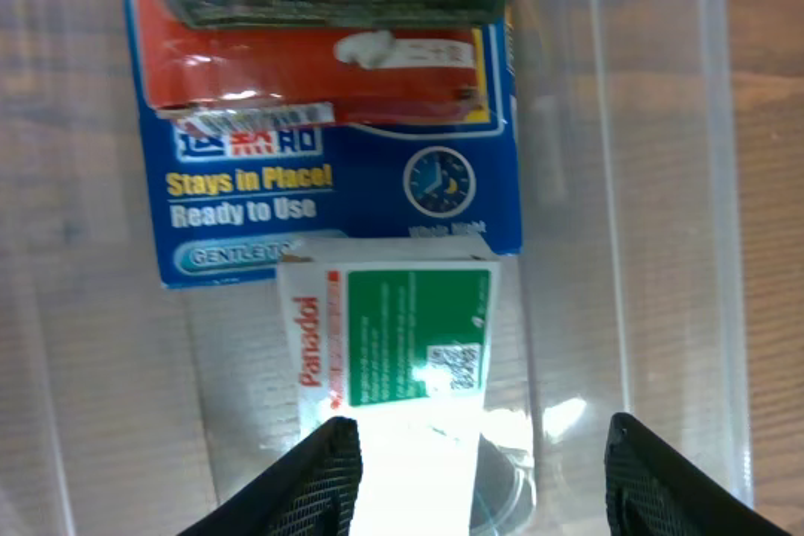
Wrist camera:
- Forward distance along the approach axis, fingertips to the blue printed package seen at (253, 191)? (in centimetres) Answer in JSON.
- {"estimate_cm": 5.3}
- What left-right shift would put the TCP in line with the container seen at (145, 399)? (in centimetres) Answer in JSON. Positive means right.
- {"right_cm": -10.5}
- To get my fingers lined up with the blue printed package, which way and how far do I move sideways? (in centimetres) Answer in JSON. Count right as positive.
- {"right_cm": -5.6}
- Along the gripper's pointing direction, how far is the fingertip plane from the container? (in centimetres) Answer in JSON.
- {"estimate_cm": 5.1}
